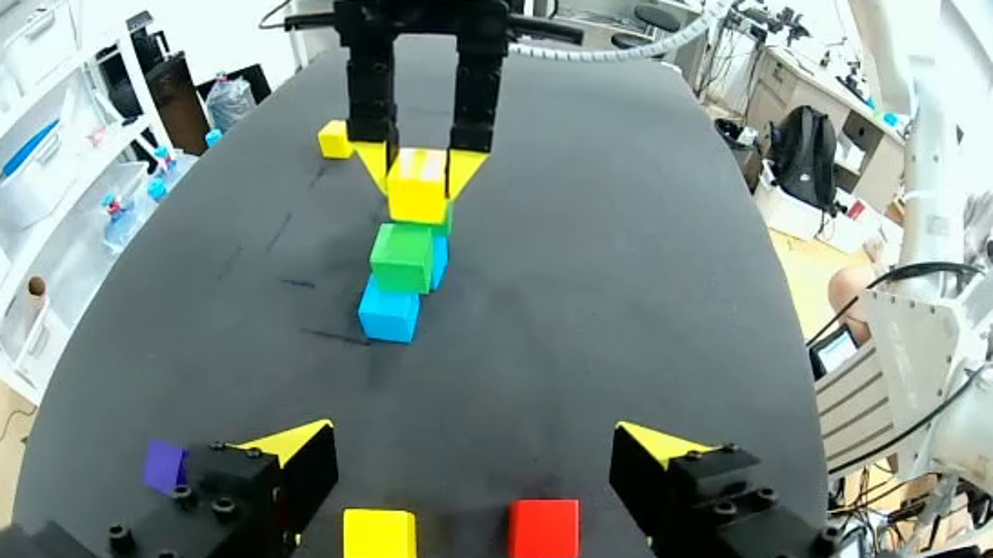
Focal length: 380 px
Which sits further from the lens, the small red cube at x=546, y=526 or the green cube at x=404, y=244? The green cube
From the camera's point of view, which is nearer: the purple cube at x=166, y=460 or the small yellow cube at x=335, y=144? The purple cube
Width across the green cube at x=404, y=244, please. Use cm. 3.4 cm
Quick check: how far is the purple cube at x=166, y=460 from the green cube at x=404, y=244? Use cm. 19.6 cm
